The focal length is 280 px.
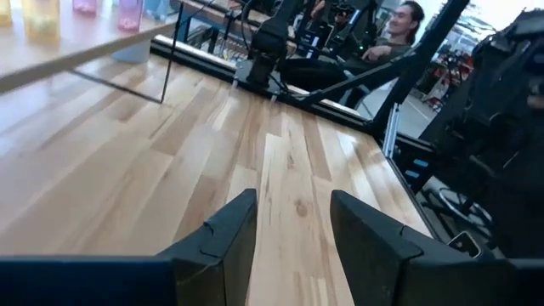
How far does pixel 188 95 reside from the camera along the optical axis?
0.568m

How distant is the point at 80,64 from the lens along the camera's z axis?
0.754 ft

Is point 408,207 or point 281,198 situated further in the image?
point 408,207

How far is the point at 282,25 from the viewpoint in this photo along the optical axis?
643 millimetres

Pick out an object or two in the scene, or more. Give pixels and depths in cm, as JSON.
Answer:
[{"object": "bare table", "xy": [128, 171], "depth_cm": 33.8}]

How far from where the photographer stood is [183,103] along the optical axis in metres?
0.533

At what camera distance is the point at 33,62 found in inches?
7.28

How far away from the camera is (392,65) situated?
682 mm

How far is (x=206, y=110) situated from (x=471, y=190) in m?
2.656

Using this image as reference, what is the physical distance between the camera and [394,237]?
6.8cm

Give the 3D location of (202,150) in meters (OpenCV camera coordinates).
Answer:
(-0.112, -0.009, 0.433)

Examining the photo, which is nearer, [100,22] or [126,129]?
[100,22]

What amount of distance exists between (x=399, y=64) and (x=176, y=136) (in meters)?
0.562

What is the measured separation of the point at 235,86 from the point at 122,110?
32.0cm

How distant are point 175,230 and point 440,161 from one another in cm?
79.8

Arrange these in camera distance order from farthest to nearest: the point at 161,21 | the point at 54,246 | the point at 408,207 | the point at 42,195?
the point at 408,207 → the point at 161,21 → the point at 42,195 → the point at 54,246

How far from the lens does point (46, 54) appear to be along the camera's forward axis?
0.198 metres

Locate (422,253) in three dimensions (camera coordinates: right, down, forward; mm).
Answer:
(33, 22, 60)
